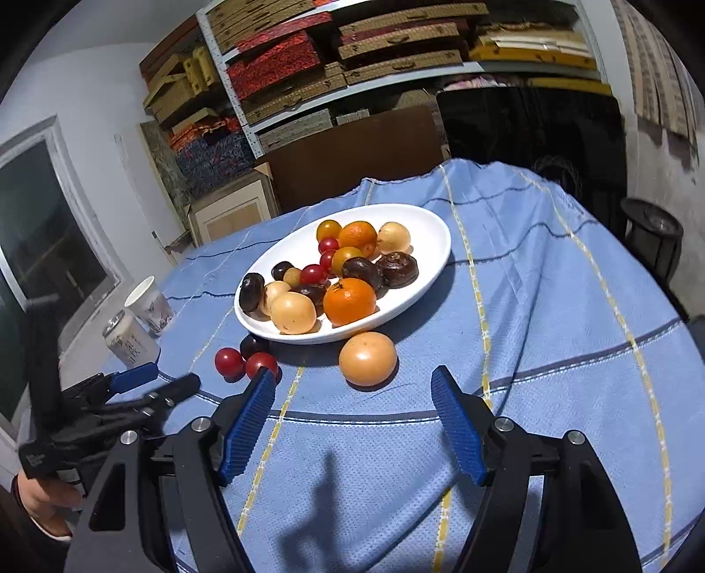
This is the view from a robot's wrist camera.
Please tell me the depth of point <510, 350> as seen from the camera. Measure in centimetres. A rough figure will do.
16 centimetres
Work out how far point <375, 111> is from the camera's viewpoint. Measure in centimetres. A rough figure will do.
107 centimetres
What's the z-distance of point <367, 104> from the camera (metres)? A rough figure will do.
1.05 metres
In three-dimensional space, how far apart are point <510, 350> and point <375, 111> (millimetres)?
1304 millimetres
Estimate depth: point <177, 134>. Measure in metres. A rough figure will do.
1.20 metres
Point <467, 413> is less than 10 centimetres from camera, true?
Yep
